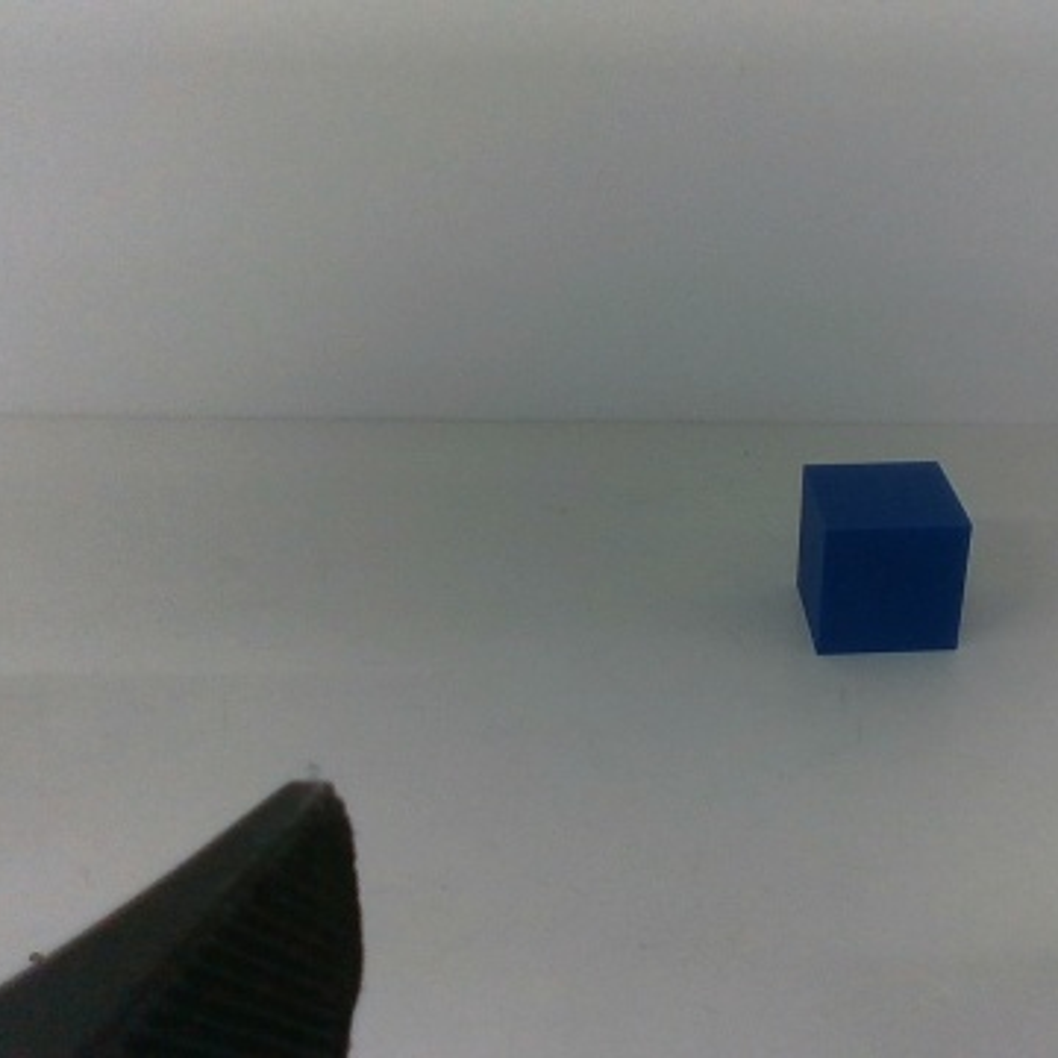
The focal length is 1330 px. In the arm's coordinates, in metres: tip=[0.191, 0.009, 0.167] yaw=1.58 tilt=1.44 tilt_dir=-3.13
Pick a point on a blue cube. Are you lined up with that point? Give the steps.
Blue cube: pixel (886, 527)
Where the gripper would land if lowered straight down: below the image
Error right in the image ≈ 0.061 m
Error up in the image ≈ 0.306 m
Image right, in the arm's axes = (cos(yaw), sin(yaw)) = (cos(1.58), sin(1.58)) = (-0.009, 1.000)
Image up, in the arm's axes = (-sin(yaw), cos(yaw)) = (-1.000, -0.009)
Move = error right * image right + error up * image up = 0.061 * (-0.009, 1.000) + 0.306 * (-1.000, -0.009) = (-0.307, 0.058) m
Target = tip + move = (0.191, 0.009) + (-0.307, 0.058) = (-0.116, 0.067) m
Length of the move = sqrt((-0.307)^2 + 0.058^2) = 0.312 m
Lined up (within 0.02 m)? 0.312 >= 0.02, so no
